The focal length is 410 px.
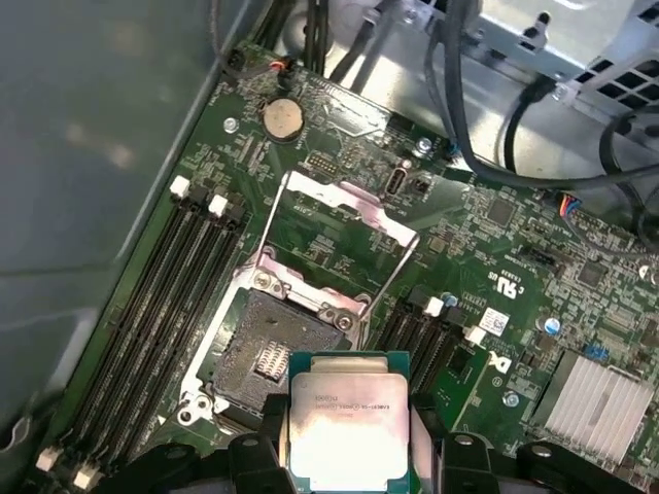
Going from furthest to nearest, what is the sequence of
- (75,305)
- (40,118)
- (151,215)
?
(151,215) > (75,305) > (40,118)

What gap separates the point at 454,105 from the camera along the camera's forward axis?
0.168 metres

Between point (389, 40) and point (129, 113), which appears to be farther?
point (389, 40)

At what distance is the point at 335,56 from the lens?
0.752 feet

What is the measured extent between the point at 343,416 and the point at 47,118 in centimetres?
13.7

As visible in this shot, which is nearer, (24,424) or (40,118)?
(40,118)

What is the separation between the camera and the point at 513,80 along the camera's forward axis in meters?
0.227

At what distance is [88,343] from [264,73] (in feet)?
0.554

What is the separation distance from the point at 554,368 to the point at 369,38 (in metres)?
0.206

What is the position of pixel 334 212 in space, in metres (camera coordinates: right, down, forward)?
(0.004, -0.020, 0.213)

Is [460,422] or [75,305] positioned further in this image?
[460,422]

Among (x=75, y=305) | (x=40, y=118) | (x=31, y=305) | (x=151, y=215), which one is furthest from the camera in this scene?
(x=151, y=215)

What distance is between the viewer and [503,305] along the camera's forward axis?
21.4 cm

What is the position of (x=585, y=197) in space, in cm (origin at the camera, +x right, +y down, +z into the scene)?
(14.4, -3.1, 22.6)

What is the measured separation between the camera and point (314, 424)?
0.487 feet

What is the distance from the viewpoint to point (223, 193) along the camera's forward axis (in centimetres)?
21.2

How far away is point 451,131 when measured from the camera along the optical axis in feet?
0.587

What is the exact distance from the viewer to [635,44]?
0.592 feet

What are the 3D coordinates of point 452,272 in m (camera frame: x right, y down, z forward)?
(0.066, 0.011, 0.214)

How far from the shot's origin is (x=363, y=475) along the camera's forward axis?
149 mm

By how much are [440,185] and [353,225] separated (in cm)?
5.0

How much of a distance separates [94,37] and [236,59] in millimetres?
90
